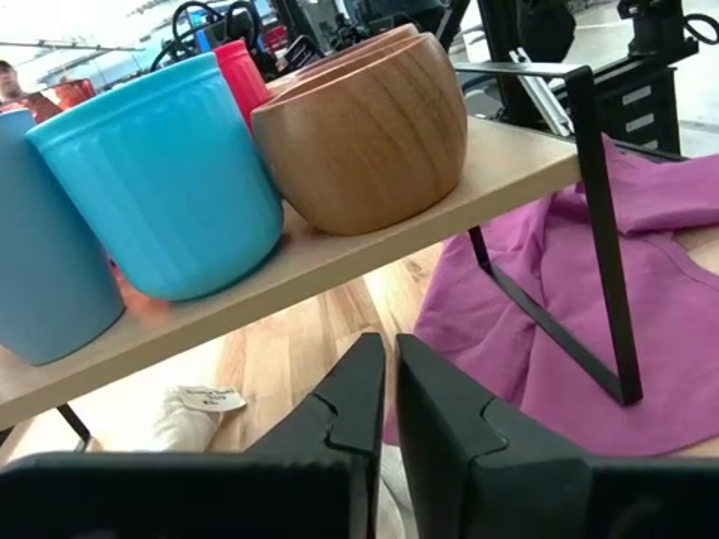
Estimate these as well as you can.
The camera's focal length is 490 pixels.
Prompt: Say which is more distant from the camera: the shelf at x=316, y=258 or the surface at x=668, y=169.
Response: surface at x=668, y=169

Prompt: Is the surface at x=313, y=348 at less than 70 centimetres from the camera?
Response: Yes

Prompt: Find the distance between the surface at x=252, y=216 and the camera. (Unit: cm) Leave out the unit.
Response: 21.1

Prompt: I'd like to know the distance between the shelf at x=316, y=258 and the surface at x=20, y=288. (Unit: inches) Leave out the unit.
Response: 5.0

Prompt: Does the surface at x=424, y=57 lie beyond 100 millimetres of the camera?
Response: Yes

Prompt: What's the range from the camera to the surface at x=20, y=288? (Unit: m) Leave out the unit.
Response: 0.201

